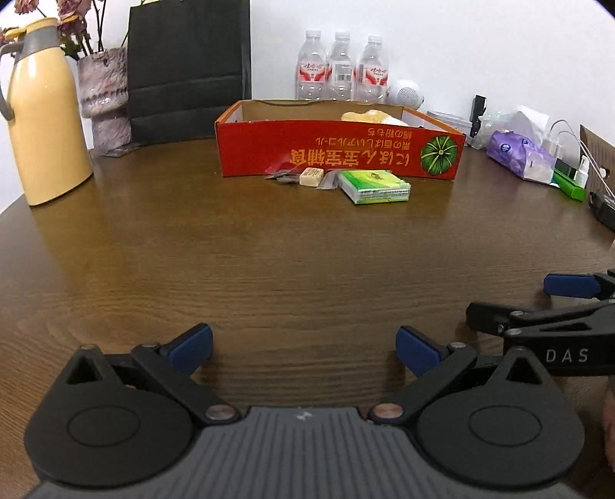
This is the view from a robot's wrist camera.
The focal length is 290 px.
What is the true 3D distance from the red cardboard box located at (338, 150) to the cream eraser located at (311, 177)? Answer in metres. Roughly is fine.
0.05 metres or so.

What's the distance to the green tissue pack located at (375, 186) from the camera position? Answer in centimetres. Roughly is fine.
28 centimetres from the camera.

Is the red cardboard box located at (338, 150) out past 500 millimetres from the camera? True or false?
False

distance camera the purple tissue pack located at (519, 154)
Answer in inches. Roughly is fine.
Somewhere near 17 inches.

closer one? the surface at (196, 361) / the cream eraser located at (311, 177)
The surface at (196, 361) is closer to the camera.

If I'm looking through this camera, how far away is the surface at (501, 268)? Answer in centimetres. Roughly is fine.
That's 22 centimetres.

